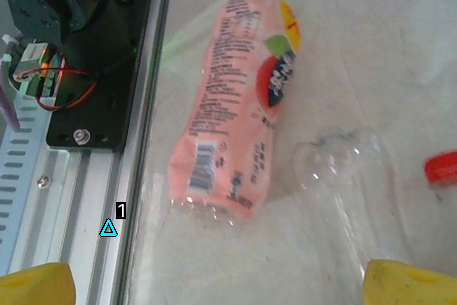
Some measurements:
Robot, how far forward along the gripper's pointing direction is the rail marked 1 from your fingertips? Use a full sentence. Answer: The gripper's remaining advance to be level with the rail marked 1 is 0.152 m.
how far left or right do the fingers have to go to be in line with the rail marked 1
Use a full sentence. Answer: Relative to the jaws, the side-to-side position of the rail marked 1 is 0.083 m to the left.
